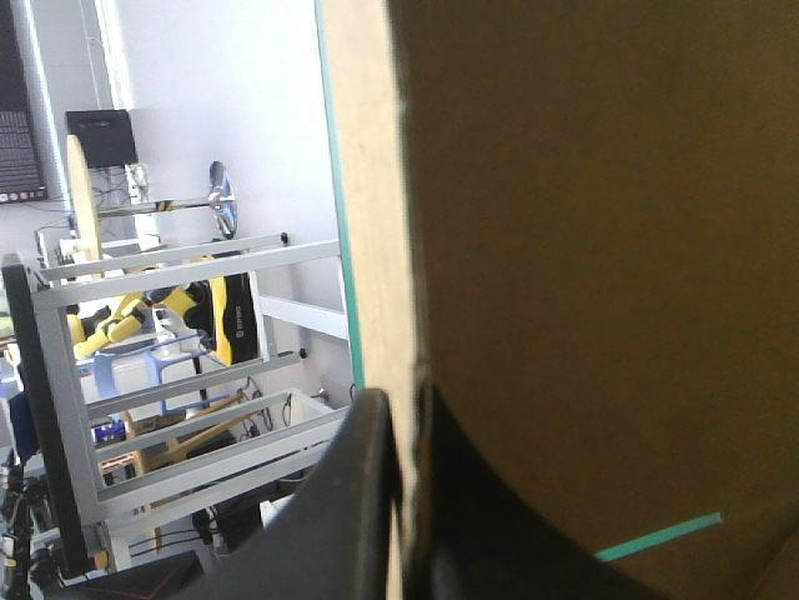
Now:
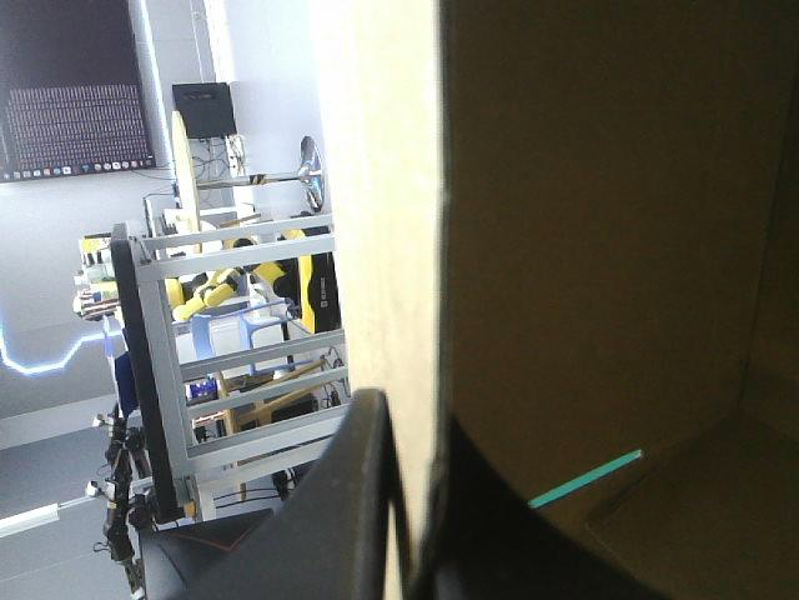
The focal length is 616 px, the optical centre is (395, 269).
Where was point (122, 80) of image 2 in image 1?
[9, 107]
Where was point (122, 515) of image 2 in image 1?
[23, 573]
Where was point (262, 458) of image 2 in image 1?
[178, 498]
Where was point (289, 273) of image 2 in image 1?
[201, 303]
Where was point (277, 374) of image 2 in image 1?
[190, 413]
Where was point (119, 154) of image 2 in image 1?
[7, 185]
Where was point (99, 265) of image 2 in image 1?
out of view
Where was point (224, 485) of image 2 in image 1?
[138, 531]
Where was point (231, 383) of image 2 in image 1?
[139, 425]
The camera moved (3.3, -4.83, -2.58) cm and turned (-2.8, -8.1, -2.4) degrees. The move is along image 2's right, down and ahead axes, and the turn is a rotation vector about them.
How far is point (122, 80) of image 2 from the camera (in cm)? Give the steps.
In image 1: (9, 107)
Lens distortion: small
With the camera's turn undone = (9, 107) rotated by (2.8, 8.1, 2.4) degrees = (124, 74)
Disparity in y = 74 − 80 = -6 px, too small to triangulate
Estimated depth ≈ 553.7 cm
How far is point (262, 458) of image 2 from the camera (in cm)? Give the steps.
In image 1: (178, 498)
Lens distortion: small
With the camera's turn undone = (178, 498) rotated by (2.8, 8.1, 2.4) degrees = (266, 449)
Disparity in y = 449 − 458 = -9 px, too small to triangulate
Estimated depth ≈ 242.9 cm
